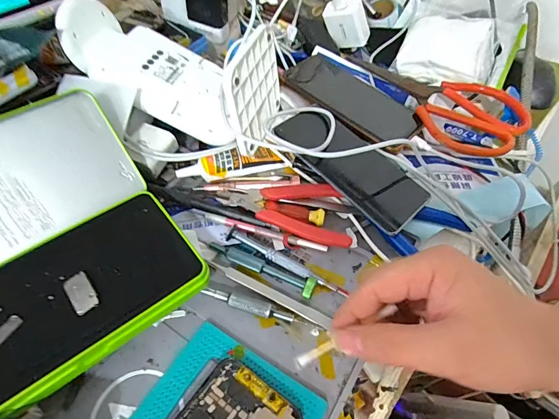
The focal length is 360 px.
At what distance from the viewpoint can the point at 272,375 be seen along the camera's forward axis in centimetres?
26.0

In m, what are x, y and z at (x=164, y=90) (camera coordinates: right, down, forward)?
(-0.112, -0.116, 0.348)

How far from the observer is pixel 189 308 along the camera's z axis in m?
0.293

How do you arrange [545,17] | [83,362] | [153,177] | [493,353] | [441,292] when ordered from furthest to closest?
[545,17] → [153,177] → [83,362] → [441,292] → [493,353]

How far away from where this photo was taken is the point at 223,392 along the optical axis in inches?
9.75

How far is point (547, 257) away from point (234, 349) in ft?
1.339

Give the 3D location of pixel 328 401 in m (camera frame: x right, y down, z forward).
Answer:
(0.035, 0.137, 0.254)

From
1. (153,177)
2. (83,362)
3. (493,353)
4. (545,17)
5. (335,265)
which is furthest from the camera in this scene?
(545,17)

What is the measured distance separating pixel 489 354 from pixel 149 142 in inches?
12.69

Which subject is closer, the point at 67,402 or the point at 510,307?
the point at 510,307

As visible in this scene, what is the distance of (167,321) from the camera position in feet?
0.936

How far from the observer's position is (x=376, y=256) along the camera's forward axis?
323 mm

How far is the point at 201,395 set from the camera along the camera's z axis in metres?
0.245

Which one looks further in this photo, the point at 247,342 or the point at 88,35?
the point at 88,35

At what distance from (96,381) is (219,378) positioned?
0.295ft

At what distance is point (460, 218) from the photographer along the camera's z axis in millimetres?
345

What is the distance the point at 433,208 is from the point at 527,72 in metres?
0.215

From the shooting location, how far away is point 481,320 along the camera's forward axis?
0.183 m

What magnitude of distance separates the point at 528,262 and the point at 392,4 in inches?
16.06

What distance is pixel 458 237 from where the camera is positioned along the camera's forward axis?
350mm

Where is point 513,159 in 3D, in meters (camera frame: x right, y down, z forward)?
(0.258, -0.056, 0.393)

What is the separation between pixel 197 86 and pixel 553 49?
2.439 feet

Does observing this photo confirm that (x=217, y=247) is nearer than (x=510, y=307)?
No
